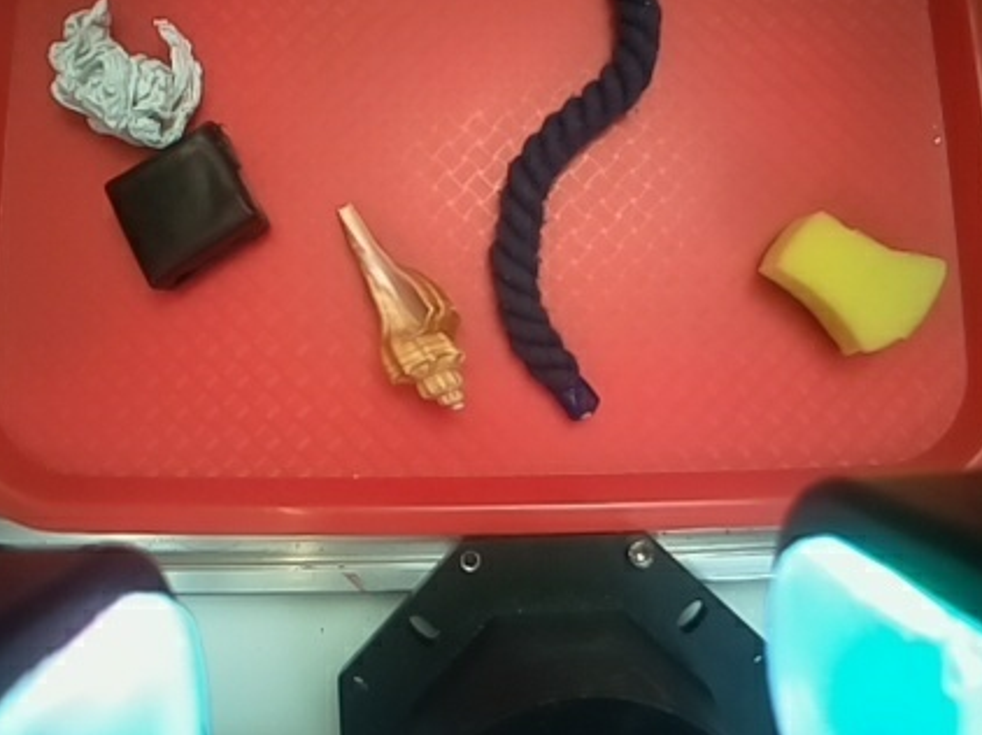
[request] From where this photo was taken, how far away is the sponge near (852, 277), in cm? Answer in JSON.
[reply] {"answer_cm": 26.4}
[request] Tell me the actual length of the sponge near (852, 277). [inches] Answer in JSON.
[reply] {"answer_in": 2.3}
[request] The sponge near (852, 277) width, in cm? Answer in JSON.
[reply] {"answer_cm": 3.8}
